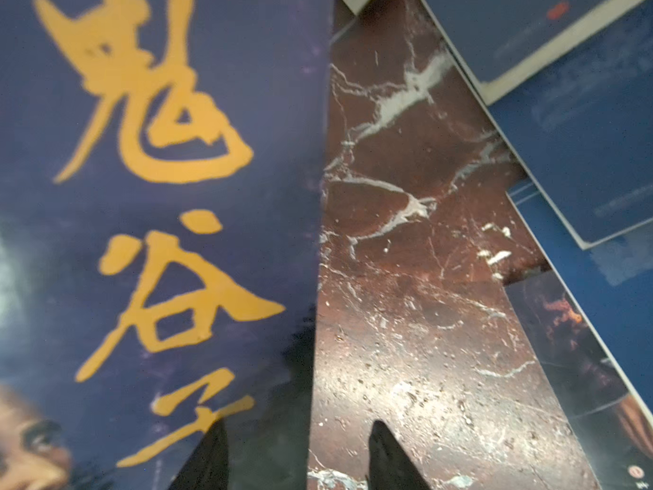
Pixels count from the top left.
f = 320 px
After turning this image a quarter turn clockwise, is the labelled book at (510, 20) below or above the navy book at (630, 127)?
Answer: Above.
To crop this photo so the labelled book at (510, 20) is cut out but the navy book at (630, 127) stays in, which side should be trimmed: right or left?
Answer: Left.
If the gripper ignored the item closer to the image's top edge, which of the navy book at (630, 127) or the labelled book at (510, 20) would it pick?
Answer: The navy book.
